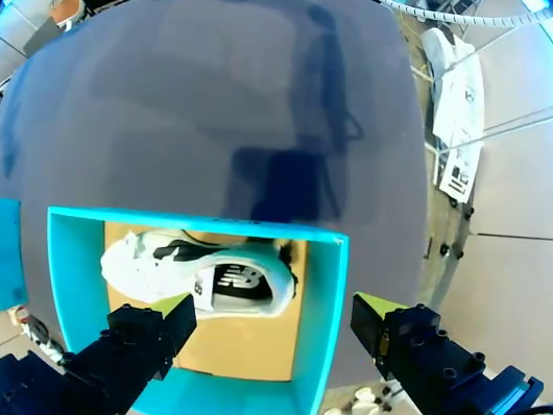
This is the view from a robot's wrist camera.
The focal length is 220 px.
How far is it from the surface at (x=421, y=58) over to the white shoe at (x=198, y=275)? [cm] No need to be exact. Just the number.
207
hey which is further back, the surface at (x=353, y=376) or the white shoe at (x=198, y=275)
surface at (x=353, y=376)
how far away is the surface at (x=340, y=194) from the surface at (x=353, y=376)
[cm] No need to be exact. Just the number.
37
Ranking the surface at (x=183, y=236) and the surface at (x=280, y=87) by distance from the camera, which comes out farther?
surface at (x=280, y=87)
